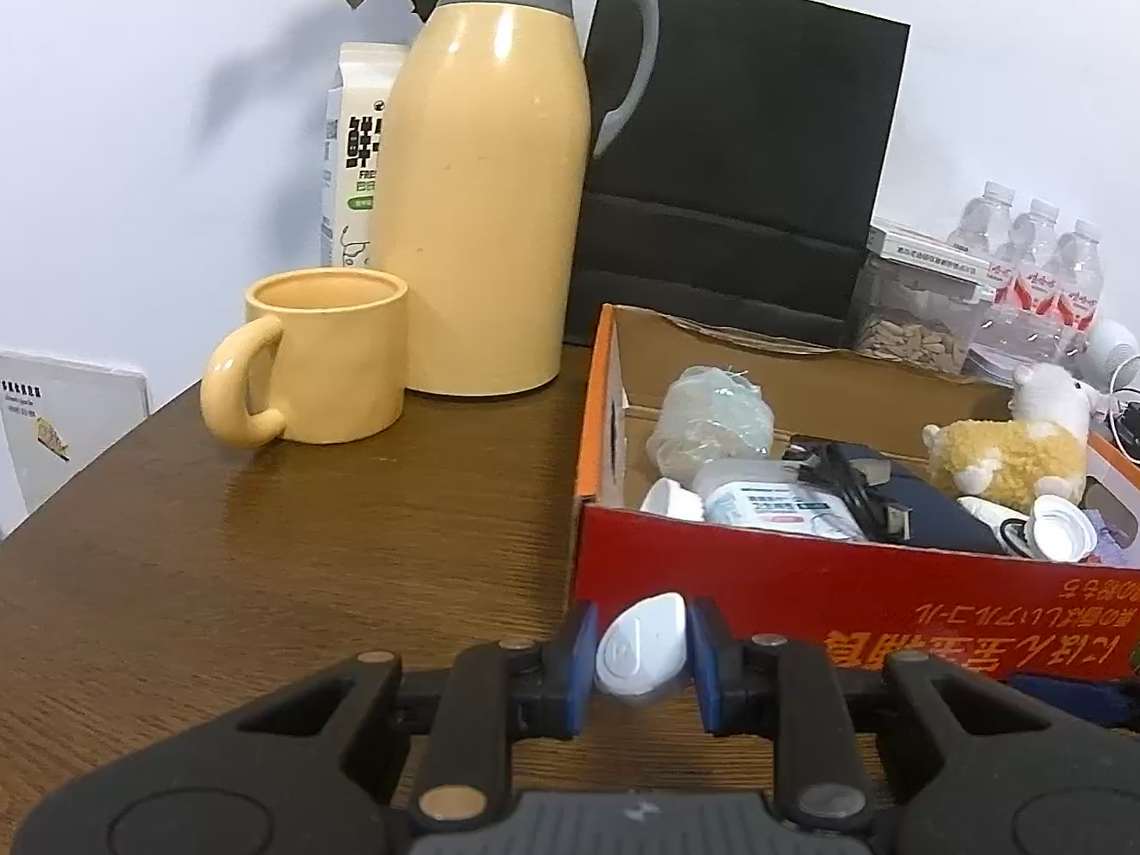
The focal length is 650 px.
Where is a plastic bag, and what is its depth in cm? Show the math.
Position in the image: (713, 414)
Opposite edges: (646, 443), (763, 398)
Apparent size = √((763 - 646)² + (443 - 398)²) = 125 px
True size ≈ 6.3 cm
Depth = focal length × true size / apparent size = 650 × 6.3 / 125 = 32.8 cm
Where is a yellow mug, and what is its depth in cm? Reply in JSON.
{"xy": [328, 328], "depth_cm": 29.4}
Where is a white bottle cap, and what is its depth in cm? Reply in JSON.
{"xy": [640, 652], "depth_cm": 13.1}
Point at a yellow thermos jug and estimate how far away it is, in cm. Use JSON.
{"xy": [486, 117], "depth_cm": 32.7}
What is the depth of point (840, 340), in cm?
52.8
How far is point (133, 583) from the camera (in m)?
0.201
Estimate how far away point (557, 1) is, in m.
0.327
